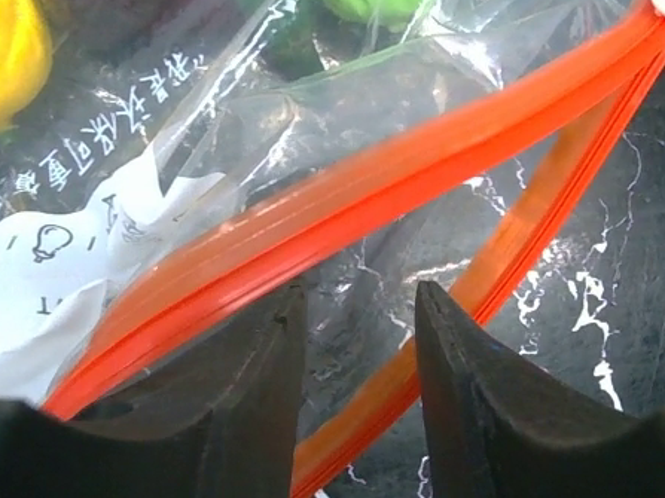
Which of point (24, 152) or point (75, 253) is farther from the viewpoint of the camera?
point (24, 152)

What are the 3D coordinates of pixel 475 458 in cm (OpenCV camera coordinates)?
(1.5, 2.2, 6.8)

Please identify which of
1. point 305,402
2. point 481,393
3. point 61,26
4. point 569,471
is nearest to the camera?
point 569,471

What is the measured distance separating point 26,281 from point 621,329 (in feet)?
0.569

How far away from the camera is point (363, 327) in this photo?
0.199m

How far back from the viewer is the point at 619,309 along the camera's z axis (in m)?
0.205

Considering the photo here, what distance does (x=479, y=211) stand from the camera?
0.647ft

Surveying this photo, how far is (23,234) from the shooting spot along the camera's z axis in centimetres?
13.1

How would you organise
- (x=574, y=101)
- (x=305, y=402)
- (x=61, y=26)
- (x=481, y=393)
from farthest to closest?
(x=305, y=402) > (x=61, y=26) > (x=574, y=101) > (x=481, y=393)

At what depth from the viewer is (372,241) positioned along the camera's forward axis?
196mm

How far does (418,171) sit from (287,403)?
0.156ft

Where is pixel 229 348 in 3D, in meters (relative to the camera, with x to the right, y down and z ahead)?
(-0.016, 0.015, 0.102)

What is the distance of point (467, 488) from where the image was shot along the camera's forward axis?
0.071 metres

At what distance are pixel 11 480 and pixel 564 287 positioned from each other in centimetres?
19.0

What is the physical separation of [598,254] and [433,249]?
0.054 meters

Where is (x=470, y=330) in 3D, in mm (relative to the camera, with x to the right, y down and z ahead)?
(23, 14, 108)

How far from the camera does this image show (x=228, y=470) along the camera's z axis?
7.0 cm

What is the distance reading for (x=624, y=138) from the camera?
198 millimetres

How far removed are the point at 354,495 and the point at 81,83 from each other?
0.476ft

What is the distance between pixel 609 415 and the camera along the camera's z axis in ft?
0.246

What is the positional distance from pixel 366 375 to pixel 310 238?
112 mm

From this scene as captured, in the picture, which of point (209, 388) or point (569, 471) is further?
point (209, 388)

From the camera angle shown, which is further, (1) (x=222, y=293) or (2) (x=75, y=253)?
(2) (x=75, y=253)
